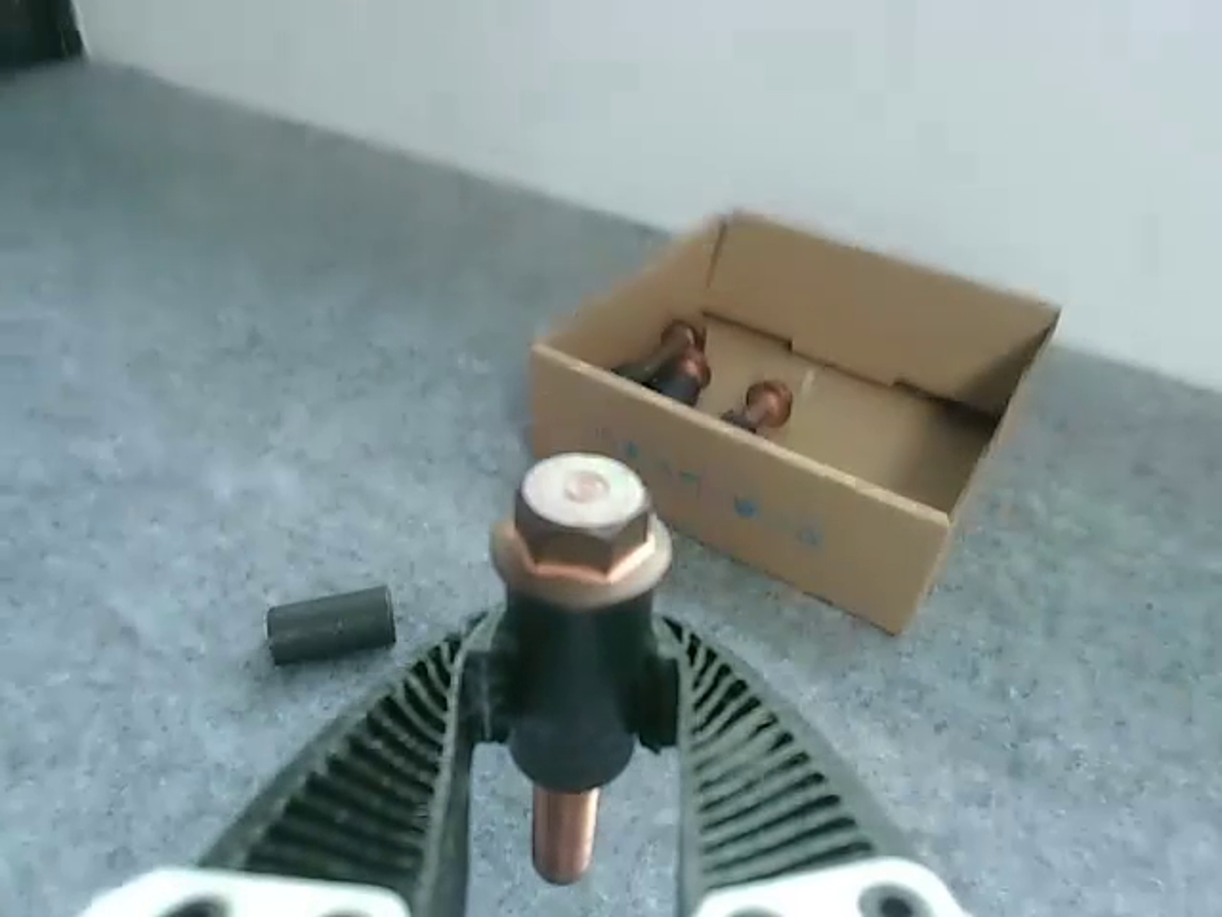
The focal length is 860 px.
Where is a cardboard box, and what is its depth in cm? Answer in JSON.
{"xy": [905, 362], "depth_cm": 37.5}
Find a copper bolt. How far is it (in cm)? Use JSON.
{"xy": [566, 816], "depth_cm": 12.4}
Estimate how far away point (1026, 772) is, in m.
0.245
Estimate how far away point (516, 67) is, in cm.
49.1
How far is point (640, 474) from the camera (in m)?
0.303
